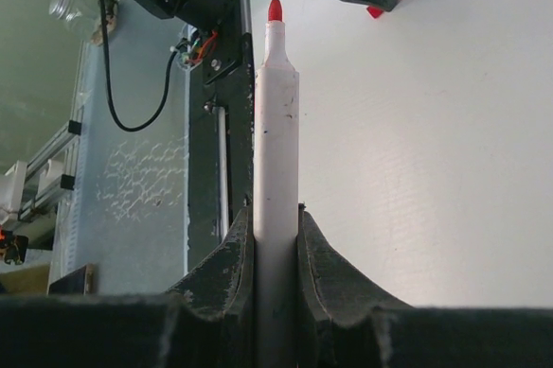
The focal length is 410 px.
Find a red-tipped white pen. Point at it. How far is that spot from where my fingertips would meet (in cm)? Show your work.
Where the fingertips would meet: pixel (277, 219), depth ≈ 14.9 cm
Red-tipped white pen: pixel (276, 76), depth ≈ 11.0 cm
Forward = object depth - fingertip depth = 11.0 - 14.9 = -3.9 cm
Right of the fingertips ≈ 0.0 cm
Down from the fingertips ≈ -4.3 cm
Straight-line distance = √(forward² + right² + down²) = √((-3.9)² + 0.0² + (-4.3)²) = 5.8 cm
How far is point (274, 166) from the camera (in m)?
0.109
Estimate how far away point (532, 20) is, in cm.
27.5
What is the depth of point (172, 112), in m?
0.585
